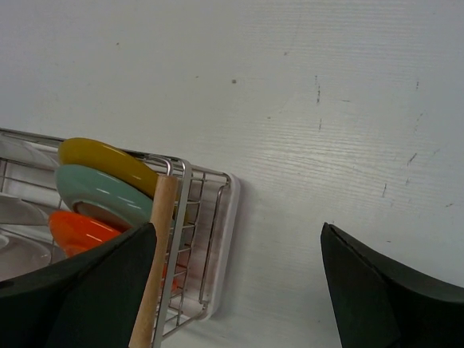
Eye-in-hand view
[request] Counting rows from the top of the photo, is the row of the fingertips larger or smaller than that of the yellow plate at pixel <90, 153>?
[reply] larger
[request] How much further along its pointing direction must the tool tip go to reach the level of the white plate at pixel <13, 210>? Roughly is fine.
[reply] 13cm
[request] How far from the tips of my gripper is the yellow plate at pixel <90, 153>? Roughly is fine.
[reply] 19cm
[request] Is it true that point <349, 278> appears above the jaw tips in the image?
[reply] nope
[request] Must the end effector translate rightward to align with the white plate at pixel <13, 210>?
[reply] nope
